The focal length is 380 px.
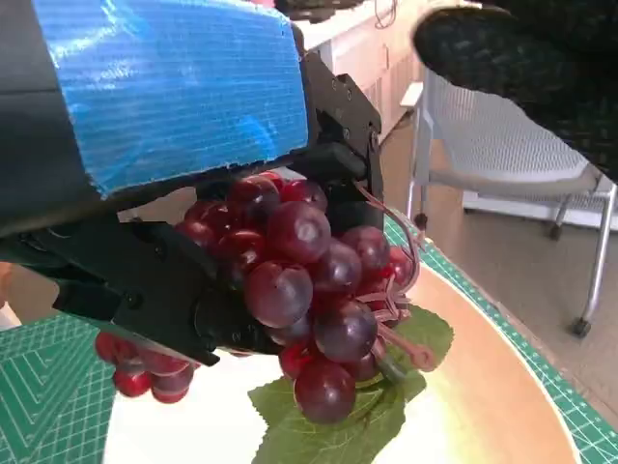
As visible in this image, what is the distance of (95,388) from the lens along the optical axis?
307mm

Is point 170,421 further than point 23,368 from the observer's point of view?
No

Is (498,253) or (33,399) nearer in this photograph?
(33,399)

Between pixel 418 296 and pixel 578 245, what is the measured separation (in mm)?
1624

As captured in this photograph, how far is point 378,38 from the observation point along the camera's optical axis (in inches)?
72.17

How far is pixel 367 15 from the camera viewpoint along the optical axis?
1.71 metres

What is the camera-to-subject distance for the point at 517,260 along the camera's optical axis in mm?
1518

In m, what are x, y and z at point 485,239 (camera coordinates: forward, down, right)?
(1.648, 0.021, 0.775)

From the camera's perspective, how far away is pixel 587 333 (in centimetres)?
121.0

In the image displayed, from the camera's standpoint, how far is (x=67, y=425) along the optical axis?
282mm

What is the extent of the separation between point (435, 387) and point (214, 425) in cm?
15.3

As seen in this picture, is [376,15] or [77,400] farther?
[376,15]

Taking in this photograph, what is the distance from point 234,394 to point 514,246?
1.61 m

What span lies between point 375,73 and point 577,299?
1.33m

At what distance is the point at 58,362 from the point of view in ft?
1.10

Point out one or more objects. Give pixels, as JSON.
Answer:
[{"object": "grapes", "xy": [309, 291]}]

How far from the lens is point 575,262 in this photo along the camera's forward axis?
1.47m

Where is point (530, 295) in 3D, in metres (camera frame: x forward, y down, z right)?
(1.369, 0.221, 0.812)
